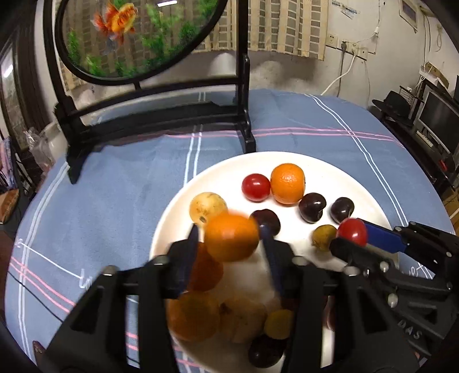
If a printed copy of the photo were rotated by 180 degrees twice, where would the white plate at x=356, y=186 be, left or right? Right
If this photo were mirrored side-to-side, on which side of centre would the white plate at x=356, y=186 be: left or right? Left
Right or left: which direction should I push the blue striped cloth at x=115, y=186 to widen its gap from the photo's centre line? Left
